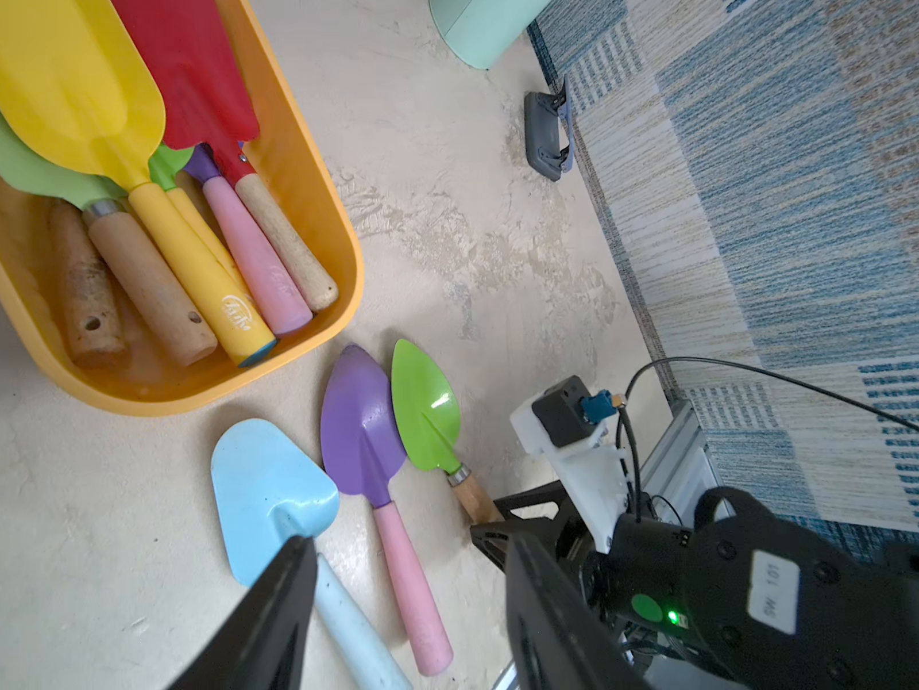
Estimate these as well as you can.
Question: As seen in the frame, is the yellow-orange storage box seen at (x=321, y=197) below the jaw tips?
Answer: No.

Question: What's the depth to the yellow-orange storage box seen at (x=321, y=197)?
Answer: 24.4 centimeters.

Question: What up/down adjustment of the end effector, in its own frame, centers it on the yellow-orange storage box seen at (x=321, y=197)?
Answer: 5.0 centimeters up.

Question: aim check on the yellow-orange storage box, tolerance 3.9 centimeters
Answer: No.

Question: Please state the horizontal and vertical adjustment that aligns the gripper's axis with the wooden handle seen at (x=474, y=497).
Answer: 5.0 centimeters right, then 16.4 centimeters down.

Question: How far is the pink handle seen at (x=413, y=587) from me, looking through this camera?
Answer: 26.4 centimeters.

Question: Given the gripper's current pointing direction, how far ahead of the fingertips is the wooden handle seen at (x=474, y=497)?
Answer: 16.2 centimeters.

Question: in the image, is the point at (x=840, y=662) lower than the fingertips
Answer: Yes.

